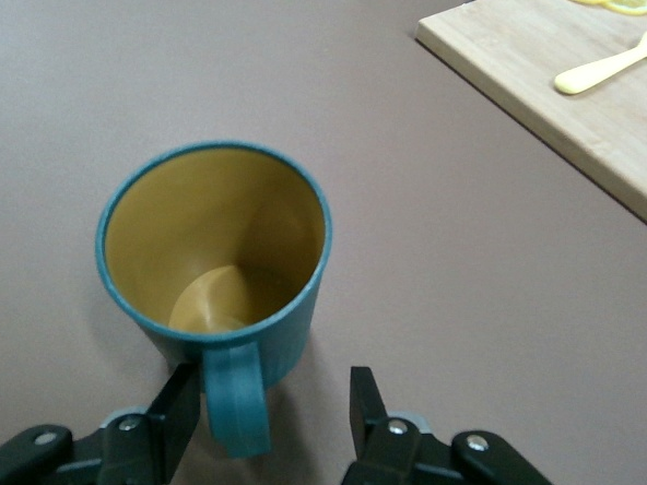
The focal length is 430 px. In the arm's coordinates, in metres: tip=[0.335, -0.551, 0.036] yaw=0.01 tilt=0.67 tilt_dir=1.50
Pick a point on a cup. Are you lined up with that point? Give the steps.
Cup: at (213, 238)
Where the gripper would land, going straight down: (274, 423)
Error right in the image ≈ -0.030 m
Error up in the image ≈ 0.075 m
Image right, in the arm's axes = (cos(yaw), sin(yaw)) = (cos(0.01), sin(0.01)) = (1.000, 0.010)
Image up, in the arm's axes = (-sin(yaw), cos(yaw)) = (-0.010, 1.000)
Move = error right × image right + error up × image up = -0.030 × (1.000, 0.010) + 0.075 × (-0.010, 1.000) = (-0.031, 0.075) m
New position = tip + move = (0.335, -0.551) + (-0.031, 0.075) = (0.304, -0.476) m
Length of the move = √((-0.031)² + 0.075²) = 0.081 m
Lined up (within 0.02 m)? 0.081 ≥ 0.02, so no
